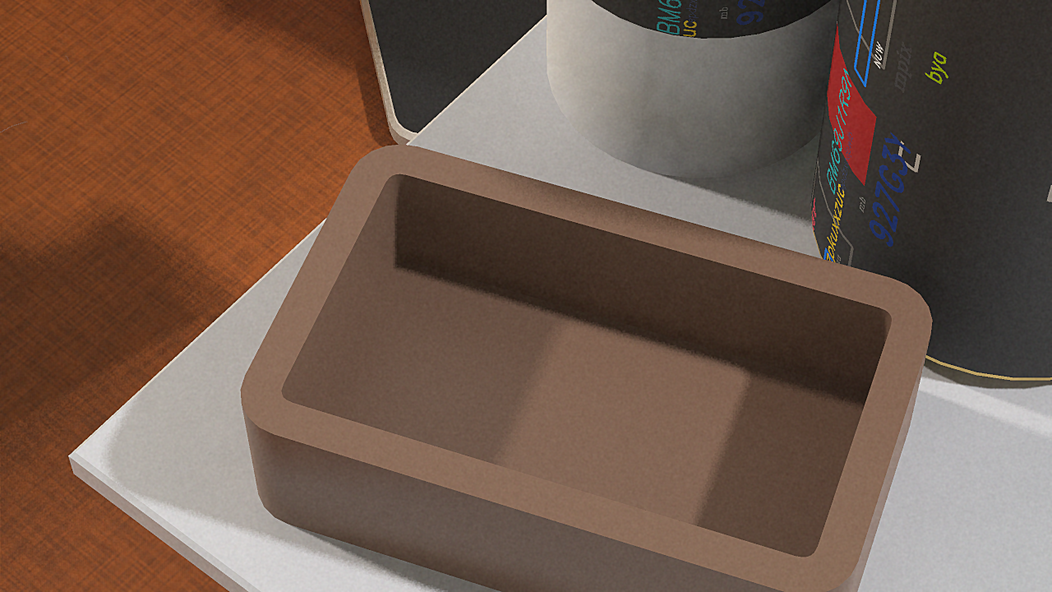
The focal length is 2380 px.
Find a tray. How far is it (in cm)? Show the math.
Pixel: (579, 390)
Edge pixels: (275, 317), (889, 488)
Span in pixels = sqrt((889 - 275)**2 + (488 - 317)**2) = 637 px
Physical span ~ 10.7 cm
Depth = focal length * physical span / span in pixels = 2380 * 10.7 / 637 = 40.0 cm
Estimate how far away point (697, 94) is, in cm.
44.1
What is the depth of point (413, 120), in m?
0.694
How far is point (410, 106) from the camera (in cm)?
69.7
